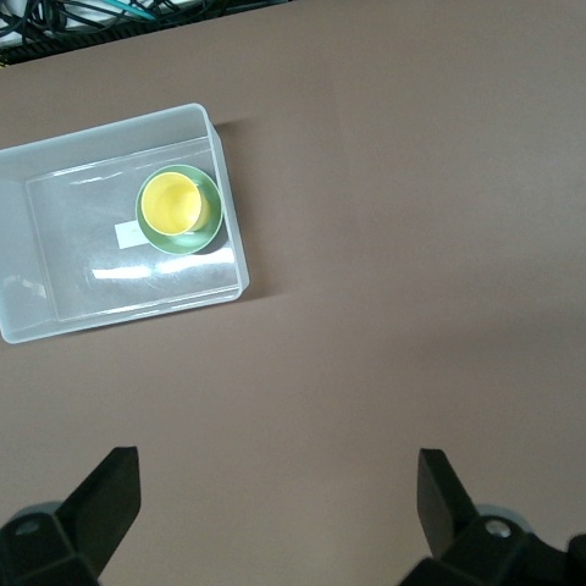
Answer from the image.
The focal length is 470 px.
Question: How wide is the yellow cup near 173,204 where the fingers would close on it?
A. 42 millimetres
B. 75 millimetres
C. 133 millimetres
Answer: B. 75 millimetres

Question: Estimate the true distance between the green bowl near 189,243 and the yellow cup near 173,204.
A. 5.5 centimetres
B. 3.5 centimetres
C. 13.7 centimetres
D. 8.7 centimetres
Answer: A. 5.5 centimetres

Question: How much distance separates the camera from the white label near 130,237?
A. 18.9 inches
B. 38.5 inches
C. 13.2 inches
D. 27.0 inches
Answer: D. 27.0 inches

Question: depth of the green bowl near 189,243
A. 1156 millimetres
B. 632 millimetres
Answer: B. 632 millimetres

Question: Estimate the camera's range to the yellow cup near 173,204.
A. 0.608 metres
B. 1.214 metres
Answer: A. 0.608 metres

